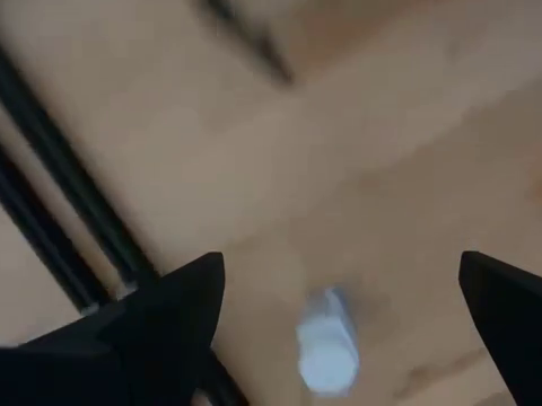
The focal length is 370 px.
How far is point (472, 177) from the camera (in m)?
0.30
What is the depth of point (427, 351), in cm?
33.0
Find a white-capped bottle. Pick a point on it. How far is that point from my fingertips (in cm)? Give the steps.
Where the fingertips would meet: pixel (344, 270), depth ≈ 11.0 cm
White-capped bottle: pixel (329, 343), depth ≈ 24.7 cm
Ahead = object depth - fingertip depth = 24.7 - 11.0 = 13.7 cm
Right of the fingertips ≈ 0.3 cm
Down from the fingertips ≈ 7.4 cm
Total distance = √(ahead² + right² + down²) = √(13.7² + 0.3² + 7.4²) = 15.6 cm
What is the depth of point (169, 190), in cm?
31.5
